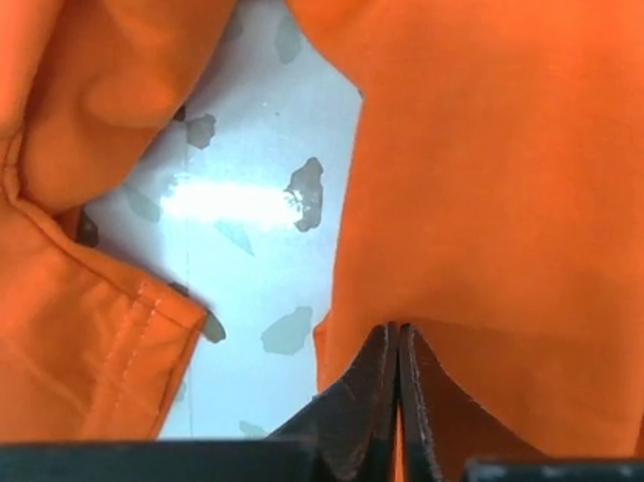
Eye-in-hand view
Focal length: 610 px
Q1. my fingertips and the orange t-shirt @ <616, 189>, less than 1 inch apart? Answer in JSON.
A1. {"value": false}

